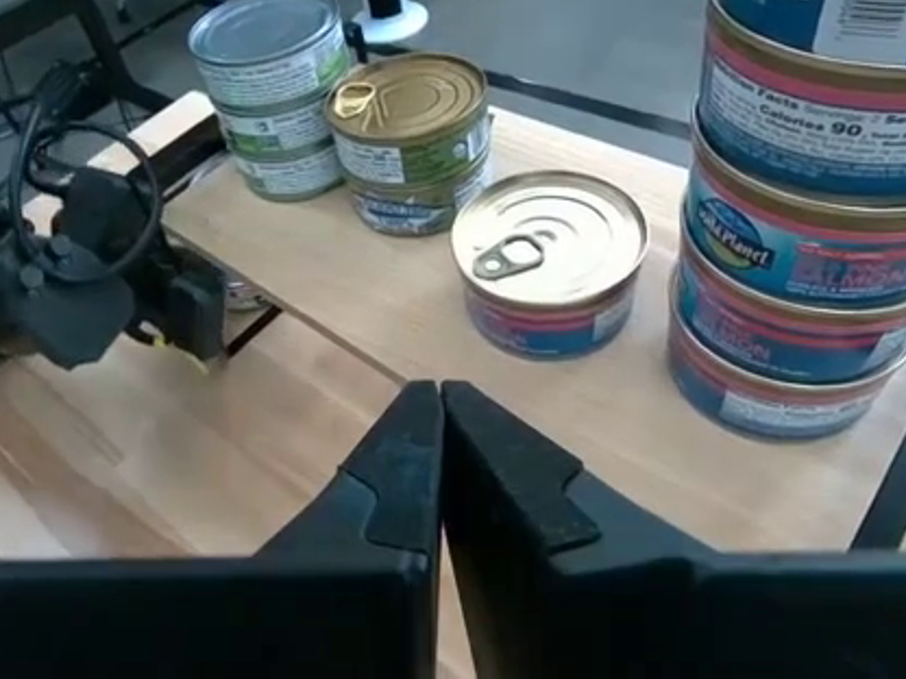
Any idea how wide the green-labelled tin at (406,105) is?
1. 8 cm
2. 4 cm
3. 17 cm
1.
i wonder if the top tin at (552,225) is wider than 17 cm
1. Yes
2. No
2.
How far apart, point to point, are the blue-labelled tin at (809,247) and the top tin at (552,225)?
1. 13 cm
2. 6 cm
1.
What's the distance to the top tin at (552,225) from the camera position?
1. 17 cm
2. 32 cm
2.
